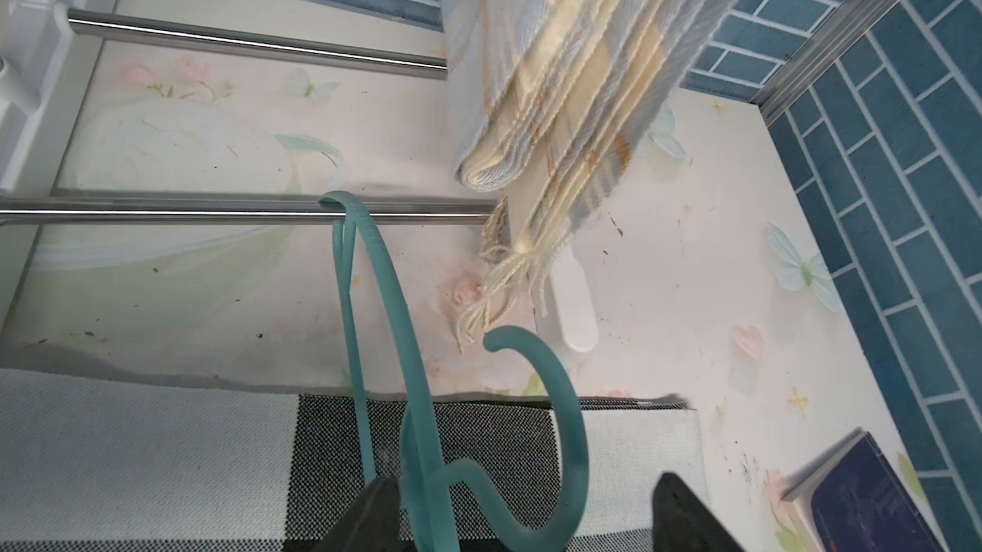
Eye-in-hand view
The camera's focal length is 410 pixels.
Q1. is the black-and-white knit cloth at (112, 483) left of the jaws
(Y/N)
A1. Y

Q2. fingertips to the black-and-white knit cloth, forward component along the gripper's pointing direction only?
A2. 0.082 m

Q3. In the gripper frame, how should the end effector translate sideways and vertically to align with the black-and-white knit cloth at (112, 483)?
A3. 0.221 m left, then 0.117 m down

